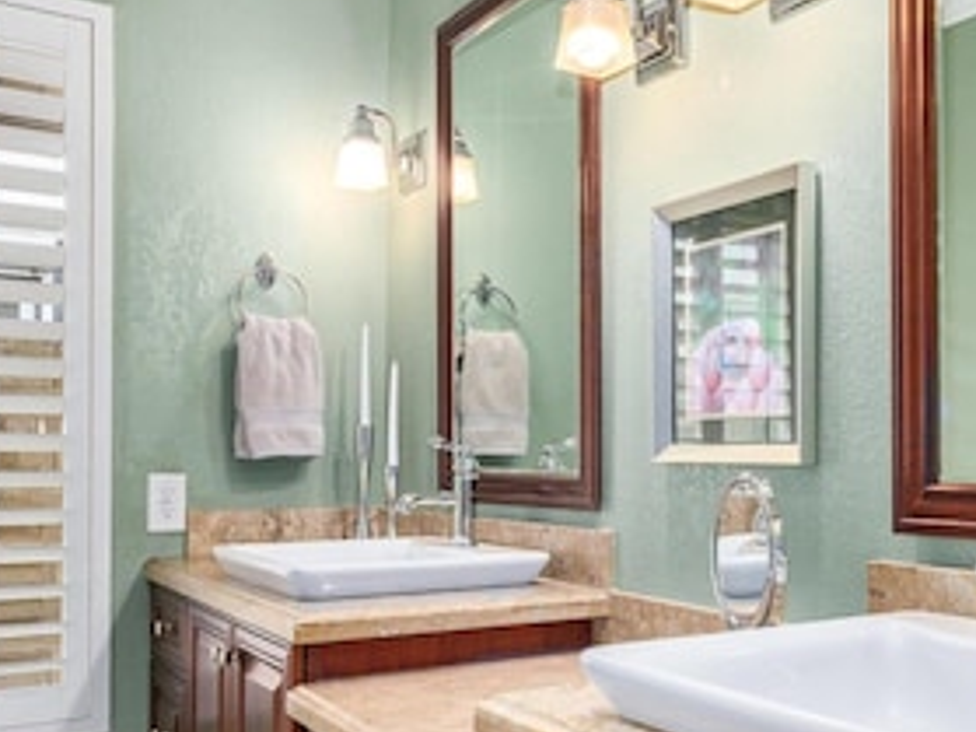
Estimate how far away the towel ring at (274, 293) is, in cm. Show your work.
Endpoints: (230, 293), (309, 293)
Physical span ≈ 19.0 cm
Span in the image = 309 − 230 = 79 px
Focal length ≈ 1070 px
Distance from the camera = focal length × physical span / span in the image = 1070 × 19.0 / 79 = 257.3 cm
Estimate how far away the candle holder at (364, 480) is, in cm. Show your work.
Endpoints: (363, 423), (363, 538)
Physical span ≈ 28.6 cm
Span in the image = 538 − 423 = 115 px
Distance from the camera = focal length × physical span / span in the image = 1070 × 28.6 / 115 = 266.1 cm
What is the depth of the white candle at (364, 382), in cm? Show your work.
Endpoints: (364, 324), (364, 427)
Physical span ≈ 25.1 cm
Span in the image = 427 − 324 = 103 px
Distance from the camera = focal length × physical span / span in the image = 1070 × 25.1 / 103 = 260.7 cm
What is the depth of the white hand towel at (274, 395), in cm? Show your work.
Endpoints: (279, 315), (279, 458)
Physical span ≈ 33.5 cm
Span in the image = 458 − 315 = 143 px
Distance from the camera = focal length × physical span / span in the image = 1070 × 33.5 / 143 = 250.7 cm
